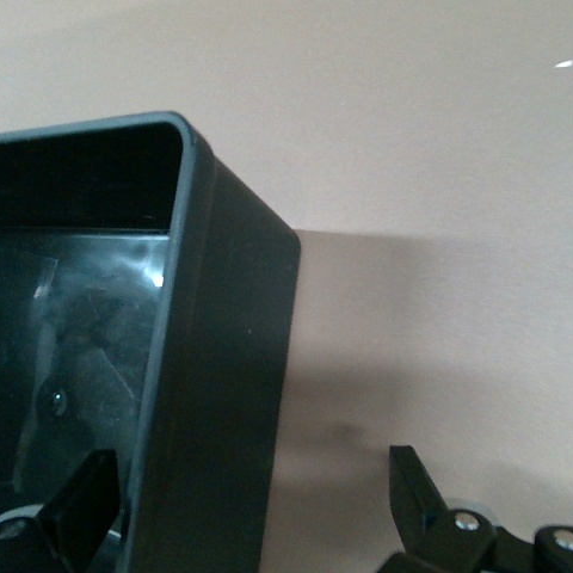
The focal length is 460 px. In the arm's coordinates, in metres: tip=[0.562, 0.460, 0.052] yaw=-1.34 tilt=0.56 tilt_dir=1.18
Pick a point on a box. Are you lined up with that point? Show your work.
Box: at (217, 395)
Going straight down, the gripper lands at: (254, 456)
Error right in the picture ~ -0.004 m
Error up in the picture ~ 0.022 m
Picture right, in the arm's axes = (cos(yaw), sin(yaw)) = (cos(-1.34), sin(-1.34)) = (0.229, -0.973)
Picture up, in the arm's axes = (-sin(yaw), cos(yaw)) = (0.973, 0.229)
Move = error right * picture right + error up * picture up = -0.004 * (0.229, -0.973) + 0.022 * (0.973, 0.229) = (0.020, 0.009) m
Target = tip + move = (0.562, 0.460) + (0.020, 0.009) = (0.582, 0.469) m
Length of the move = sqrt(0.020**2 + 0.009**2) = 0.022 m
Lined up (within 0.02 m)? 0.022 >= 0.02, so no
